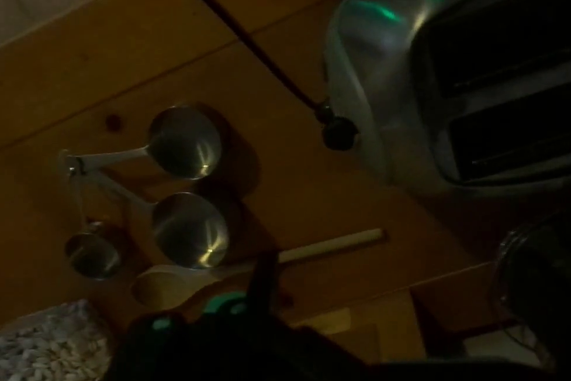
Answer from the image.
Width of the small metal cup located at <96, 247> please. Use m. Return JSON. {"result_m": 0.062}
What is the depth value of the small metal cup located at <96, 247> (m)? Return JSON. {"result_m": 0.473}
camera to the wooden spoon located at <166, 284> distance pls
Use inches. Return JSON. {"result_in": 19.7}
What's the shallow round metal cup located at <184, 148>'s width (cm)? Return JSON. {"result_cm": 7.0}
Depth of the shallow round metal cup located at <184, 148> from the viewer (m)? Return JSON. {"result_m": 0.410}
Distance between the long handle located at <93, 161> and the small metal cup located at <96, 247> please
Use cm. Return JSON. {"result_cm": 9.7}
